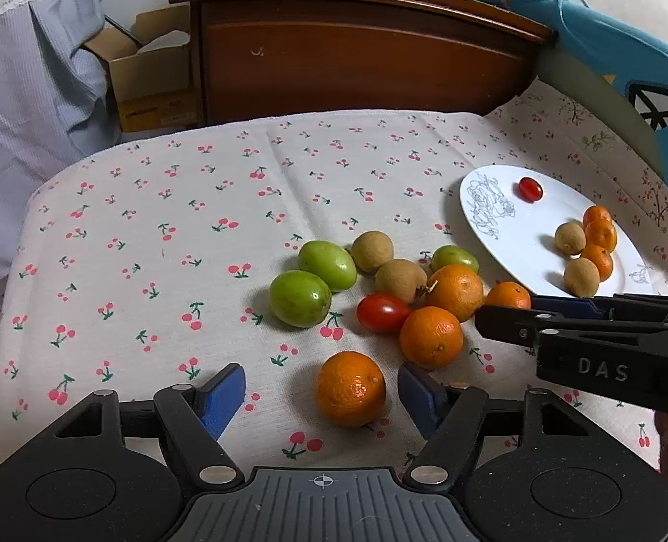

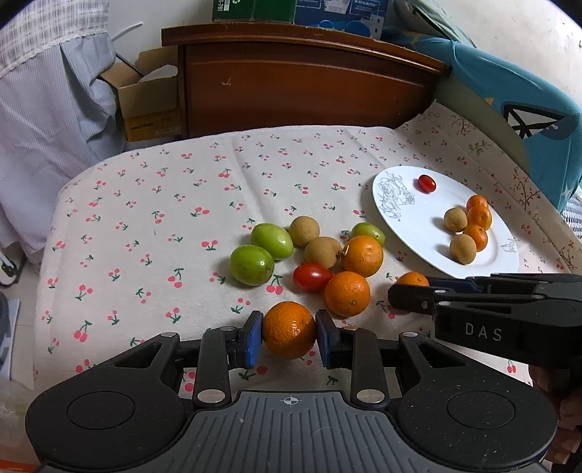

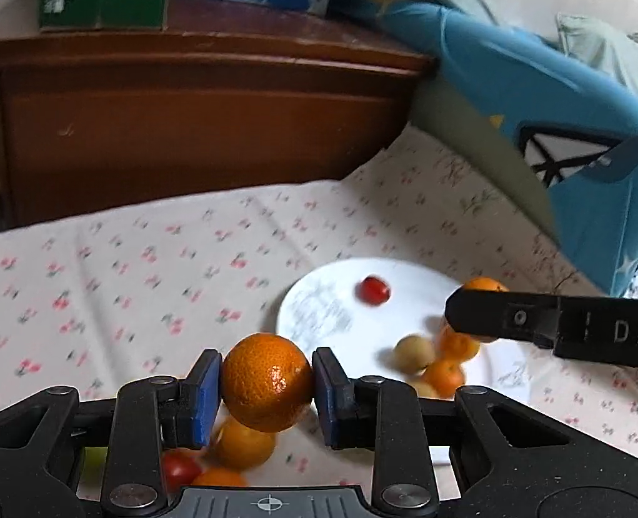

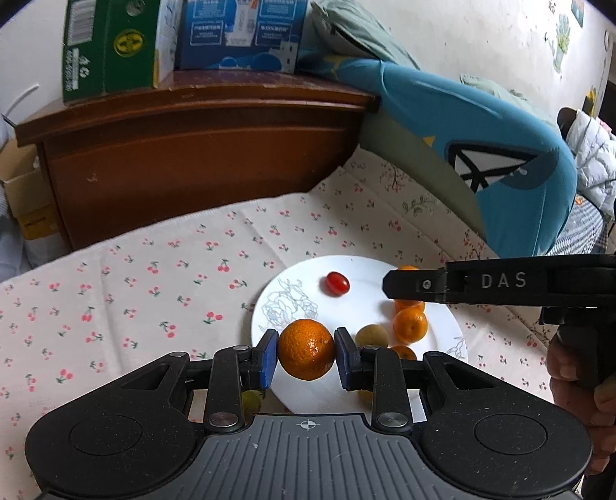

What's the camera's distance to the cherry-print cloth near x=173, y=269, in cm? 27.7
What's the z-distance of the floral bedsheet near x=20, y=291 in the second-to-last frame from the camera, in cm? 30.3
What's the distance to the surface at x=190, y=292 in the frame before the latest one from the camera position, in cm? 35.3
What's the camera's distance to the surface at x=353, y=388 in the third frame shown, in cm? 11.4
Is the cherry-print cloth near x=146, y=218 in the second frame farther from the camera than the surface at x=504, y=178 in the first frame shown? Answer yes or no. no
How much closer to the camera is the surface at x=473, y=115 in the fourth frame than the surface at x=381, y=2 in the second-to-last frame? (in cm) 31.6
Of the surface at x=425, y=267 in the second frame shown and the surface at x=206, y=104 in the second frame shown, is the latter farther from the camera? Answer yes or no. yes
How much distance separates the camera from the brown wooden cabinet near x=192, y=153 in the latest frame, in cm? 33.0
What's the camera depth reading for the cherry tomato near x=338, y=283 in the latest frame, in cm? 28.2
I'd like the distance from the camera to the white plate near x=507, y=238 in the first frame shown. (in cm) 25.8
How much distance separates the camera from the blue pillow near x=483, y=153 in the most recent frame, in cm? 26.4
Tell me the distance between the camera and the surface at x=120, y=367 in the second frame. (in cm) 6.4
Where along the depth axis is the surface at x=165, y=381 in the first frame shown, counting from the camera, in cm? 15.9
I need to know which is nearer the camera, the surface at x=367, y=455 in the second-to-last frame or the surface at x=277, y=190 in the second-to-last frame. surface at x=367, y=455 in the second-to-last frame
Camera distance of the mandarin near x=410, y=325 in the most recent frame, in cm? 23.9
